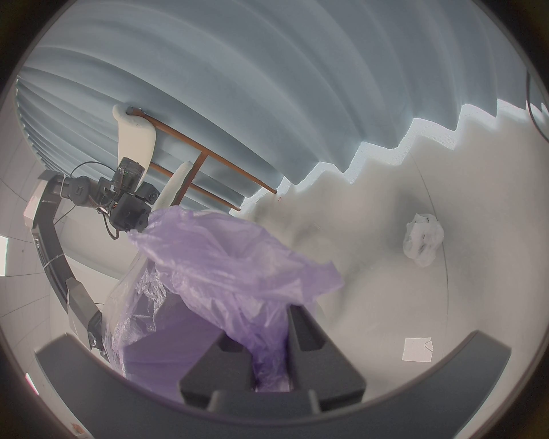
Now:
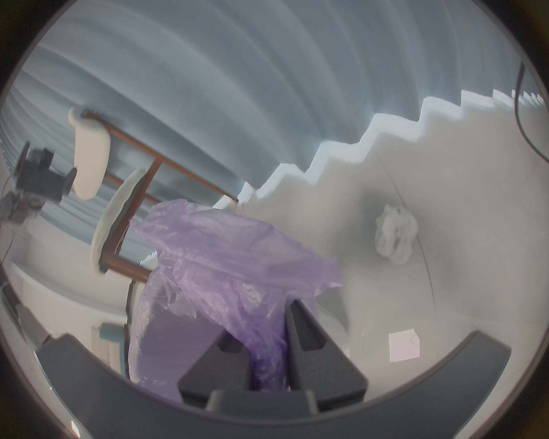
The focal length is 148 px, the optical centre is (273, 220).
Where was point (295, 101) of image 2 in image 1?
[336, 103]
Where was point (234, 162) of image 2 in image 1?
[276, 158]
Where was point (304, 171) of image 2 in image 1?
[342, 170]
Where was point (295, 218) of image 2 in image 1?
[332, 214]
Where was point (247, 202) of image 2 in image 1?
[284, 195]
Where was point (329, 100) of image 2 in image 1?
[370, 104]
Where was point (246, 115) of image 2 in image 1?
[291, 116]
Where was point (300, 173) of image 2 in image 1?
[339, 172]
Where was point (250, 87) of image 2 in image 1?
[296, 91]
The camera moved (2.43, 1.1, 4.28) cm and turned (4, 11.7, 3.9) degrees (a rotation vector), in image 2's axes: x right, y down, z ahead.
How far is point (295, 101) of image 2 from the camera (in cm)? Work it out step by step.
In image 1: (336, 103)
Lens distortion: too large to triangulate
Depth by eye ≈ 33.4 cm
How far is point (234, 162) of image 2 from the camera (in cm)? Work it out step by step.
In image 1: (276, 158)
Lens distortion: small
Corrected for the turn = (276, 158) rotated by (-4, -11.7, -3.9) degrees = (242, 170)
Shift in x = 242 - 234 = 8 px, too small to triangulate
Depth by eye ≈ 47.6 cm
